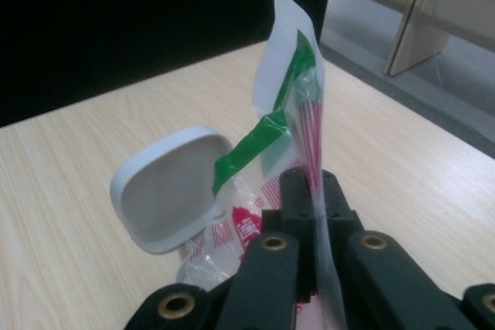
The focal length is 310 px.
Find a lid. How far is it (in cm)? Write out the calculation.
Pixel: (167, 188)
Edges: (124, 224), (230, 146)
Apparent size = √((230 − 124)² + (224 − 146)²) = 132 px
Actual size ≈ 7.2 cm
Depth = focal length × actual size / apparent size = 310 × 7.2 / 132 = 16.9 cm
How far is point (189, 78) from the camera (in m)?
0.507
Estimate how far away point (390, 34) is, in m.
2.159
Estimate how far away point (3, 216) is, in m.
0.323
